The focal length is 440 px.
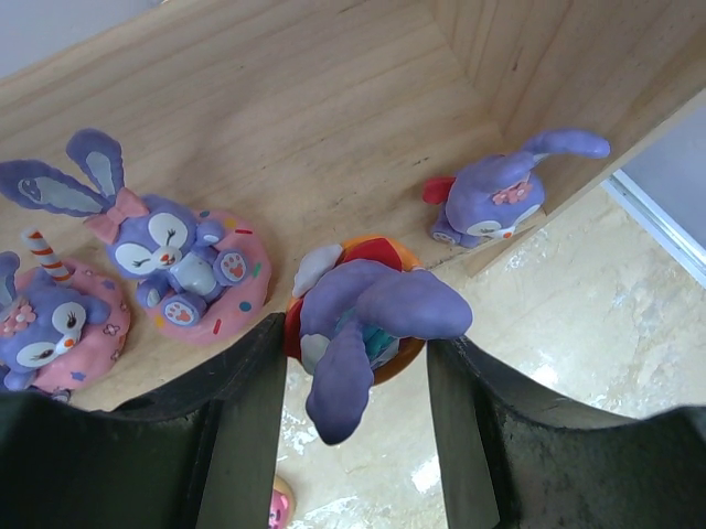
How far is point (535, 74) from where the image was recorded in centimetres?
15.9

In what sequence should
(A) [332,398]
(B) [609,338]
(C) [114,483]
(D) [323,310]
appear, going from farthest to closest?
1. (B) [609,338]
2. (D) [323,310]
3. (A) [332,398]
4. (C) [114,483]

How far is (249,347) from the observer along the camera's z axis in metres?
0.109

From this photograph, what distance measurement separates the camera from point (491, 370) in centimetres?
9.5

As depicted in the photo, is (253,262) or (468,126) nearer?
(253,262)

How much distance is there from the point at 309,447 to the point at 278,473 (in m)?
0.037

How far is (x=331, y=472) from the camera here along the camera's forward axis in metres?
0.395

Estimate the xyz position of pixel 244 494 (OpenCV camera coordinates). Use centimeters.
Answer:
(-2.4, 4.5, 8.7)

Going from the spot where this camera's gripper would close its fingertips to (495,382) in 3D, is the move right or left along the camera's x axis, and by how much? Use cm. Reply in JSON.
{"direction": "right", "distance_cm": 2.9}

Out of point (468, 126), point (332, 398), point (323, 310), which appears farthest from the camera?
point (468, 126)

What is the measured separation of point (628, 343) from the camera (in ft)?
1.290

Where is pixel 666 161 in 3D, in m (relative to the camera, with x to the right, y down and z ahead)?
(0.283, -0.102, 0.398)

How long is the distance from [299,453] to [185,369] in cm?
23.1

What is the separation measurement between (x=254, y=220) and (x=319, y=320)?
0.349ft

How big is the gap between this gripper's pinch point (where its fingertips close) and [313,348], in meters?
0.029

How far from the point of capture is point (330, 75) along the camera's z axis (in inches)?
8.75

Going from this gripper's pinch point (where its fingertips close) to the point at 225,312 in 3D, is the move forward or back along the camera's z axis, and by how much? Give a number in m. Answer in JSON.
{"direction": "forward", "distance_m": 0.038}

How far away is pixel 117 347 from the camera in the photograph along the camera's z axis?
193 millimetres

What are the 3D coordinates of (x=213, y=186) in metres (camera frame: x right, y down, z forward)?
(-0.075, -0.043, 0.218)

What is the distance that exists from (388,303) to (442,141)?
13.0 centimetres

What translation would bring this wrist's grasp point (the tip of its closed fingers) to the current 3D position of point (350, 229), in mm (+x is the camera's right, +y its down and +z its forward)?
(-4, -38, 59)

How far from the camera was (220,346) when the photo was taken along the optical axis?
8.03 inches

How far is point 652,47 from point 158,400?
0.449ft

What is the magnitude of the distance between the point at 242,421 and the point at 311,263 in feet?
0.197

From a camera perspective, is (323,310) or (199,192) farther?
(199,192)

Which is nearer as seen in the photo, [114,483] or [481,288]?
[114,483]

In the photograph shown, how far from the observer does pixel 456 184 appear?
6.49 inches
